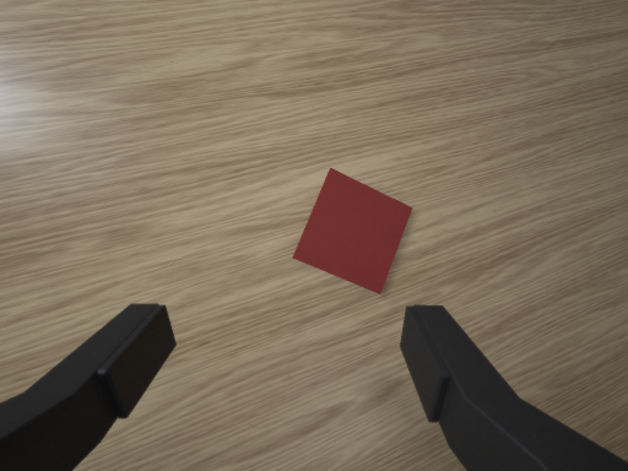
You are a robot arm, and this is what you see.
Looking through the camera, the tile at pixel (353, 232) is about 17 cm away.
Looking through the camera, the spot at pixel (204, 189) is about 15 cm away.
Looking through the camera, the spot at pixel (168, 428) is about 14 cm away.
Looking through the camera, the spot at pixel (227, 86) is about 16 cm away.
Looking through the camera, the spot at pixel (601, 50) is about 22 cm away.
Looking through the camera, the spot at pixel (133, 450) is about 14 cm away.
